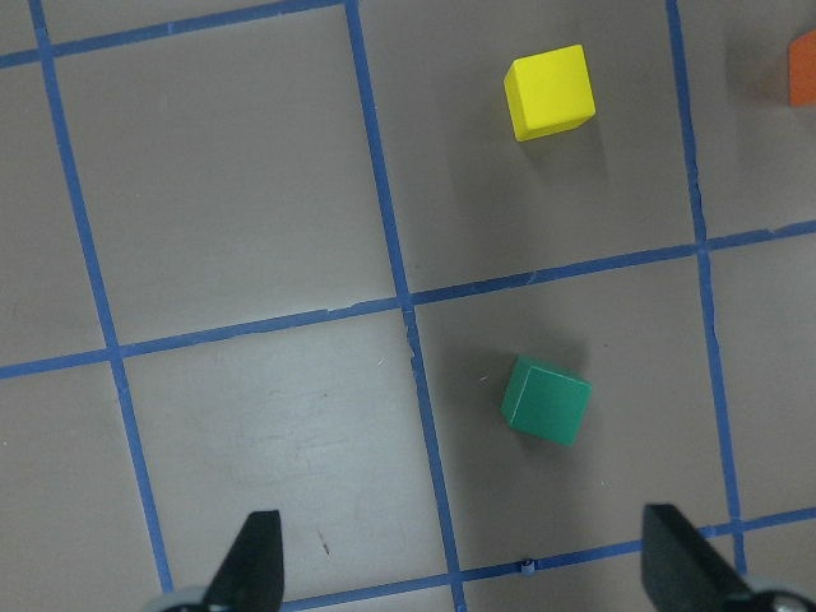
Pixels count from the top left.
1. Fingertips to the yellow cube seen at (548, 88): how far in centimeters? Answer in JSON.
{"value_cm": 33.8}
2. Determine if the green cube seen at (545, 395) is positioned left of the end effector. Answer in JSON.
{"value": false}
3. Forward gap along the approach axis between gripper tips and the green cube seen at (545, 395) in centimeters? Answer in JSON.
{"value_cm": 26.9}
